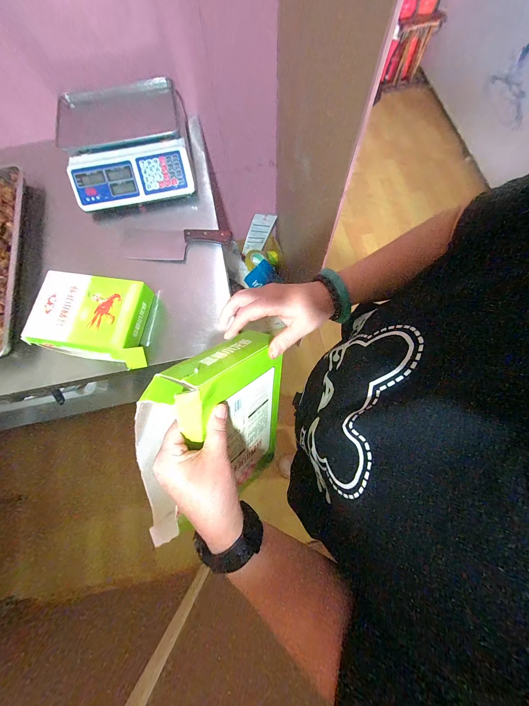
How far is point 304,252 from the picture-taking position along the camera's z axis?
1.156m

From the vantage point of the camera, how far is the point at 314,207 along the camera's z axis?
922mm

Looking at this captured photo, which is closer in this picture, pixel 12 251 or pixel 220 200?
pixel 12 251

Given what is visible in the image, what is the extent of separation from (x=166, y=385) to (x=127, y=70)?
101.4 centimetres

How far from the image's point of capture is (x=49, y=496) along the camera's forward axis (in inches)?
44.12

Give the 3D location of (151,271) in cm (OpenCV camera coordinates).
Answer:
(-29.1, -20.8, 66.8)

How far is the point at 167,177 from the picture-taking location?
26.85 inches

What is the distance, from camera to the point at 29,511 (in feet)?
3.501

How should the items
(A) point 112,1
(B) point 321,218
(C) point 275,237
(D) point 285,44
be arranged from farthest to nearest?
(C) point 275,237, (B) point 321,218, (A) point 112,1, (D) point 285,44

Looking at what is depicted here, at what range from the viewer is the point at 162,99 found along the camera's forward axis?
0.720 m

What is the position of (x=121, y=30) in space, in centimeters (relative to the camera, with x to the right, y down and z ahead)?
(-36.3, -82.2, 66.3)

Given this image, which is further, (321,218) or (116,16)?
(321,218)

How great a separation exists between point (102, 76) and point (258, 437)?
107.5cm

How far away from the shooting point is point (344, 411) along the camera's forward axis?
0.309m

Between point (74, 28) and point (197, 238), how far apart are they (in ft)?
1.975

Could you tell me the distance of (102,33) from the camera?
2.176 feet

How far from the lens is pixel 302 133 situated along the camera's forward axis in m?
0.676

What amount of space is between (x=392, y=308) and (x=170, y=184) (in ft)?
2.205

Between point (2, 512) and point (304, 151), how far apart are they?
65.89 inches

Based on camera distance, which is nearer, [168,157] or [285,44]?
[285,44]

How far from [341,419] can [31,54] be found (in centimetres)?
115.4

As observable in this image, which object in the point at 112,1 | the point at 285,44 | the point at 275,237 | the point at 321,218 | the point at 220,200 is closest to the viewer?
the point at 285,44

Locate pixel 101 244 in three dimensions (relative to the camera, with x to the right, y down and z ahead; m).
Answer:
(-0.441, -0.295, 0.705)
